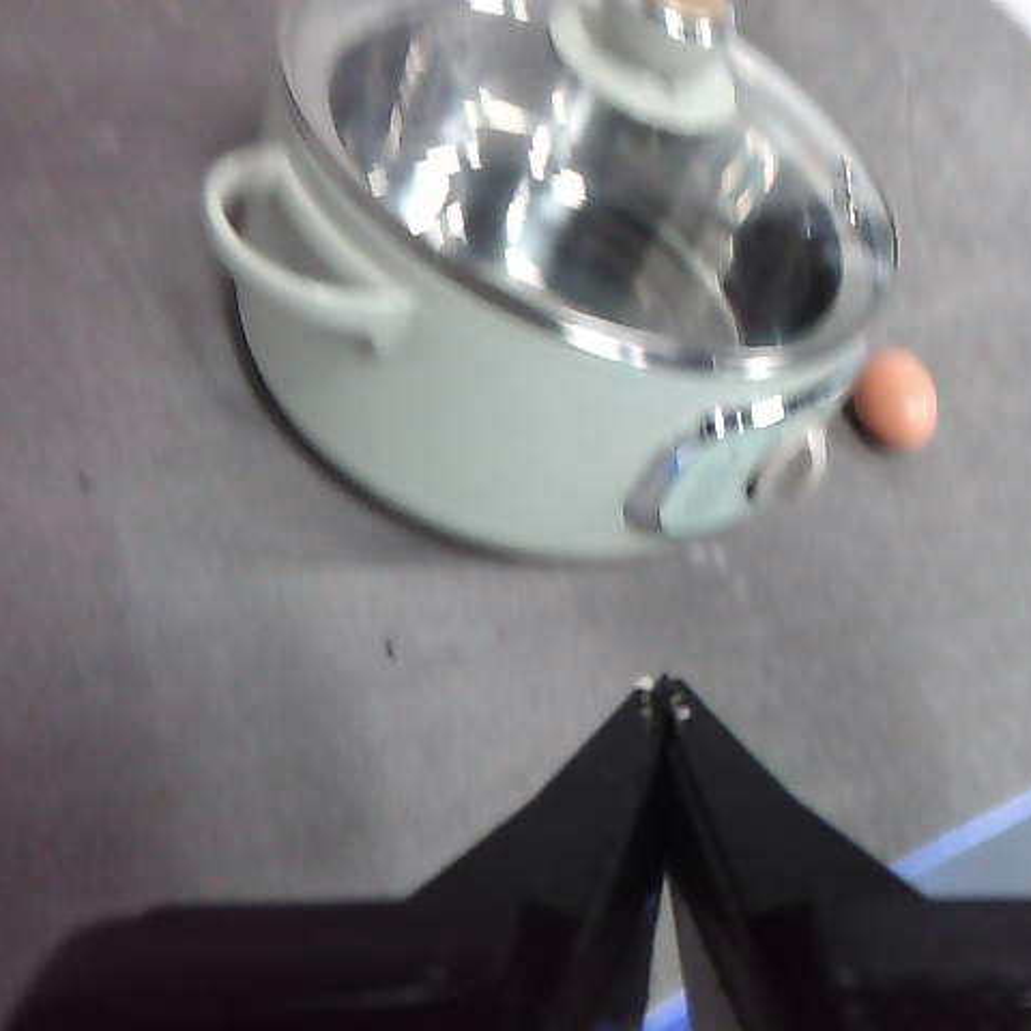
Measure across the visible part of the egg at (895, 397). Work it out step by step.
True span ≈ 5.9 cm
Edge pixels: (895, 349), (895, 449)
Span in the image = 449 - 349 = 100 px
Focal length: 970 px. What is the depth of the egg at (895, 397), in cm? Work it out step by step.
Distance from the camera = focal length × true span / span in the image = 970 × 5.9 / 100 = 57.2 cm
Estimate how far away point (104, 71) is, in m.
0.47
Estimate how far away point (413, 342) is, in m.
0.30
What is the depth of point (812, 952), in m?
0.06
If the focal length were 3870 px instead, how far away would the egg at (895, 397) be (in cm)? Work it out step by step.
Distance from the camera = focal length × true span / span in the image = 3870 × 5.9 / 100 = 228.3 cm
